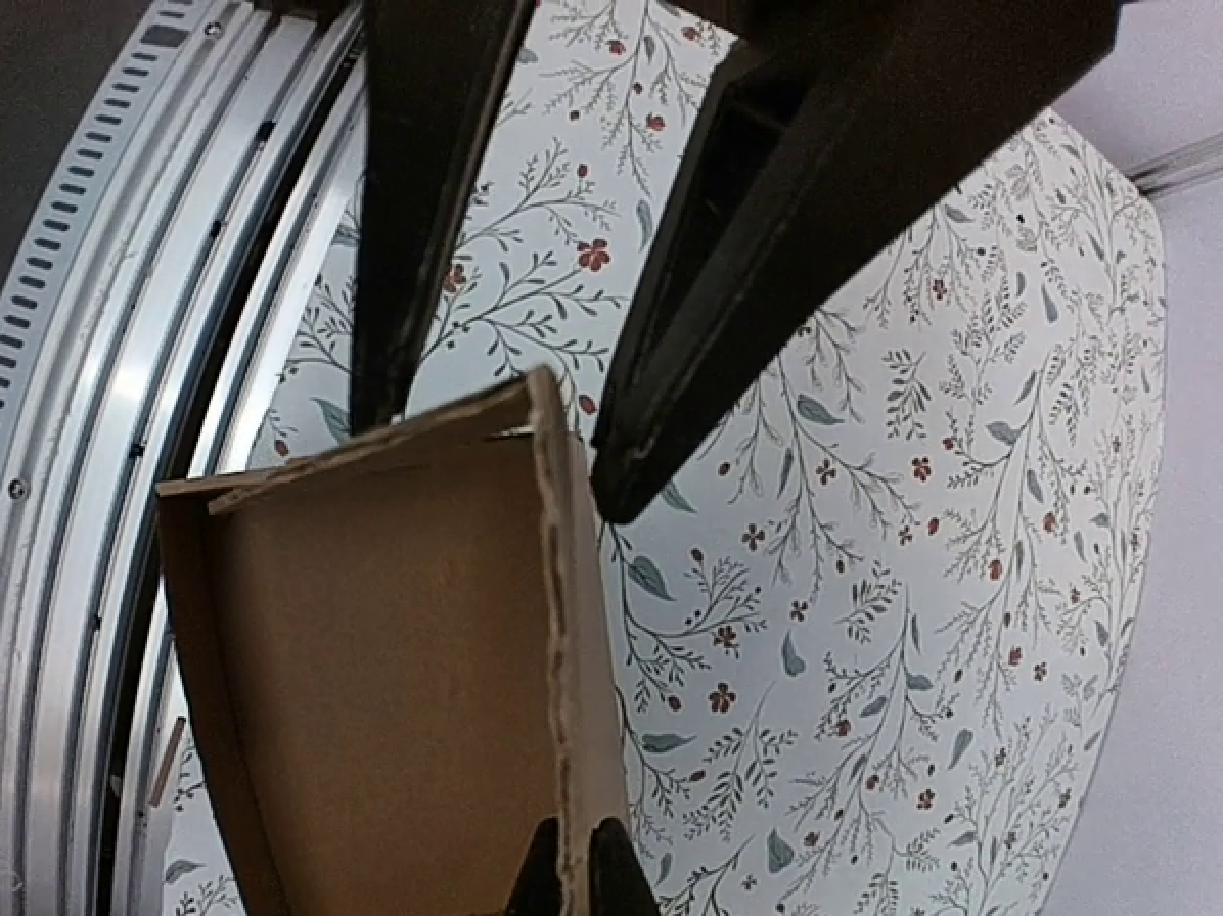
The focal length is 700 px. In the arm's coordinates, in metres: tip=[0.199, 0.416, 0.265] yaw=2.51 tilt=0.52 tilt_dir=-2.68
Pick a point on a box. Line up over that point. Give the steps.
Box: pixel (389, 602)
Where the gripper would land: (580, 846)
Error right in the picture ≈ -0.028 m
Error up in the picture ≈ 0.006 m
Picture right, in the arm's axes = (cos(yaw), sin(yaw)) = (cos(2.51), sin(2.51)) = (-0.807, 0.590)
Picture up, in the arm's axes = (-sin(yaw), cos(yaw)) = (-0.590, -0.807)
Move = error right × picture right + error up × picture up = -0.028 × (-0.807, 0.590) + 0.006 × (-0.590, -0.807) = (0.019, -0.021) m
New position = tip + move = (0.199, 0.416) + (0.019, -0.021) = (0.218, 0.395) m
Distance to move = √(0.019² + (-0.021)²) = 0.028 m
Lined up before moving (within 0.02 m)? 0.028 ≥ 0.02, so no
